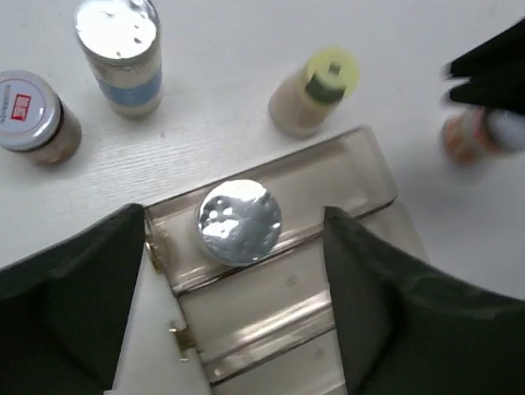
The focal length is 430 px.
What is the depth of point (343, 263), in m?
0.114
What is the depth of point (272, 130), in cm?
46.7
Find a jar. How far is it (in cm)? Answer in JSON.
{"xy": [20, 114], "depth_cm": 33.0}
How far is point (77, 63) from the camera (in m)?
0.440
